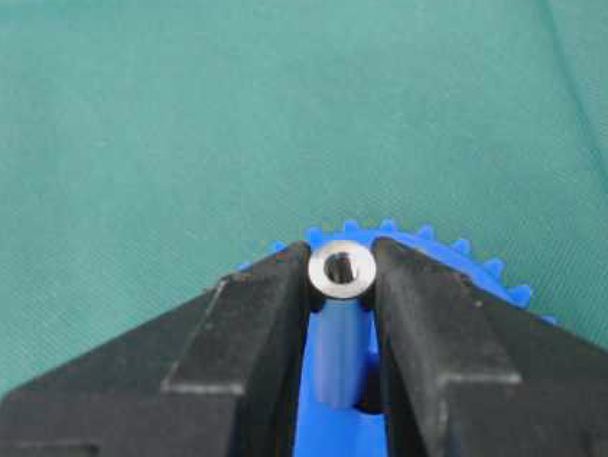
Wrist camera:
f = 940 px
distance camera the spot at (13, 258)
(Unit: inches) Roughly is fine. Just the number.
10
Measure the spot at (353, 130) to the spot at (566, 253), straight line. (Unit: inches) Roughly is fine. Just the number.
3
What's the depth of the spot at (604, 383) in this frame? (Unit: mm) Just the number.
88
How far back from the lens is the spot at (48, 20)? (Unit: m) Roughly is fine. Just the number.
0.29
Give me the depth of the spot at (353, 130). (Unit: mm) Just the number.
260
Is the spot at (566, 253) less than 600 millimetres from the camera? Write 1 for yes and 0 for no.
1
